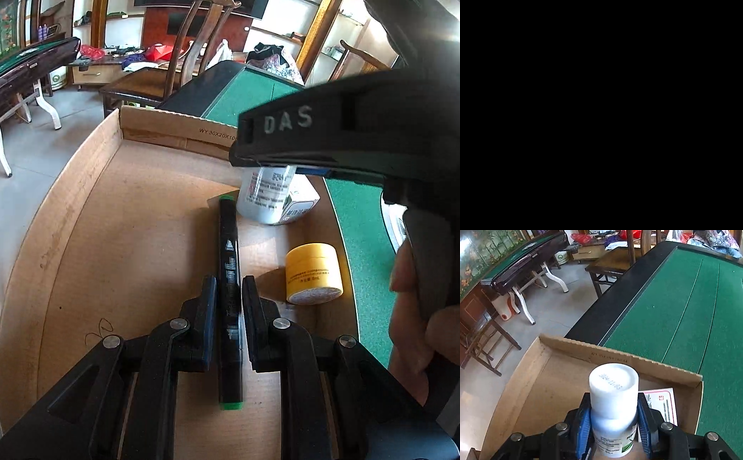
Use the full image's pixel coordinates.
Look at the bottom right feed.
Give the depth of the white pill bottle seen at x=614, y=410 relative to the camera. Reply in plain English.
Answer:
The distance from the camera to the white pill bottle seen at x=614, y=410 is 8.4cm.
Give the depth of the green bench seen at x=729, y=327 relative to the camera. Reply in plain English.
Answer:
The distance from the camera to the green bench seen at x=729, y=327 is 17.8cm.
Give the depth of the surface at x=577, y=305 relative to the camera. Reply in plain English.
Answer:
The distance from the camera to the surface at x=577, y=305 is 160.5cm.
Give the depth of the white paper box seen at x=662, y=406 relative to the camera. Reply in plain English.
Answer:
The distance from the camera to the white paper box seen at x=662, y=406 is 11.4cm.
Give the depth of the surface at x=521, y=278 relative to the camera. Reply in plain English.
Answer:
The distance from the camera to the surface at x=521, y=278 is 115.6cm.
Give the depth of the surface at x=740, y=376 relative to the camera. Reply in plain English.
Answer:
The distance from the camera to the surface at x=740, y=376 is 13.4cm.
